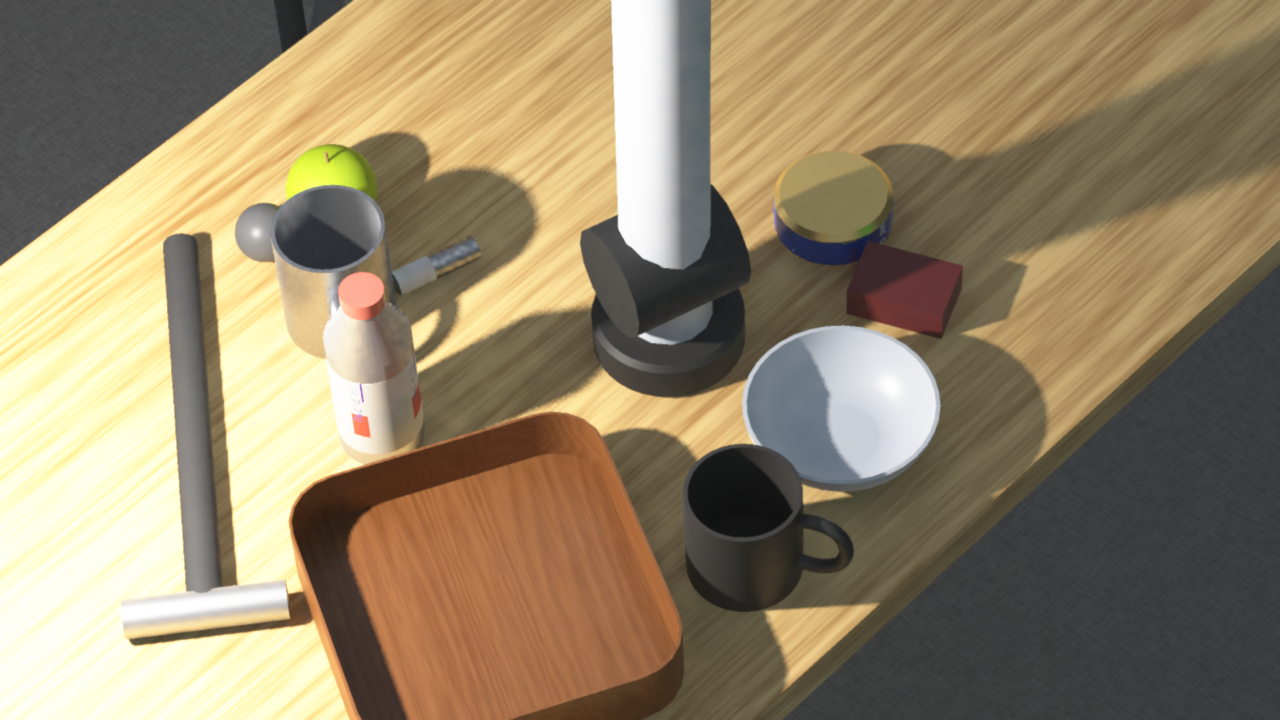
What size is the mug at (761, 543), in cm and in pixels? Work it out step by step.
Actual span ≈ 10.9 cm
Edge pixels: (713, 450), (788, 595)
Span in the image = √((788 − 713)² + (595 − 450)²) = 163 px
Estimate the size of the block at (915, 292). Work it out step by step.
Actual span ≈ 7.5 cm
Edge pixels: (853, 276), (955, 303)
Span in the image = √((955 − 853)² + (303 − 276)²) = 106 px
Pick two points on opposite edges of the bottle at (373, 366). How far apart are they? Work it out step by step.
Actual span ≈ 5.8 cm
Edge pixels: (329, 373), (415, 360)
Span in the image = √((415 − 329)² + (373 − 360)²) = 87 px
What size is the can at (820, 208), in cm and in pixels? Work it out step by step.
Actual span ≈ 8.3 cm
Edge pixels: (774, 208), (892, 208)
Span in the image = 892 − 774 = 118 px
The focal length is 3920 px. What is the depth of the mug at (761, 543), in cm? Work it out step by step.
Depth = focal length × actual span ÷ span in the image = 3920 × 10.9 ÷ 163 = 262.1 cm
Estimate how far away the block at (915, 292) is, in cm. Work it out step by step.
Depth = focal length × actual span ÷ span in the image = 3920 × 7.5 ÷ 106 = 277.4 cm
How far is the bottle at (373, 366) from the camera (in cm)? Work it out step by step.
Depth = focal length × actual span ÷ span in the image = 3920 × 5.8 ÷ 87 = 261.3 cm
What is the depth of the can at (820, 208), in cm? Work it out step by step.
Depth = focal length × actual span ÷ span in the image = 3920 × 8.3 ÷ 118 = 275.7 cm
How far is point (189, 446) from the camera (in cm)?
267.9
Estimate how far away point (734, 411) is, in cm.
271.2
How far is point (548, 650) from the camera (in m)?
2.594
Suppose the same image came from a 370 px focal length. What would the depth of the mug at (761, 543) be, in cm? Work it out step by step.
Depth = focal length × actual span ÷ span in the image = 370 × 10.9 ÷ 163 = 24.7 cm
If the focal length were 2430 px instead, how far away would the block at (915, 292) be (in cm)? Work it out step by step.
Depth = focal length × actual span ÷ span in the image = 2430 × 7.5 ÷ 106 = 171.9 cm
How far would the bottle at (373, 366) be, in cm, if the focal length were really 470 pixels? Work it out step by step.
Depth = focal length × actual span ÷ span in the image = 470 × 5.8 ÷ 87 = 31.3 cm
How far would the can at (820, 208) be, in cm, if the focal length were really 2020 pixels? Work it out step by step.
Depth = focal length × actual span ÷ span in the image = 2020 × 8.3 ÷ 118 = 142.1 cm
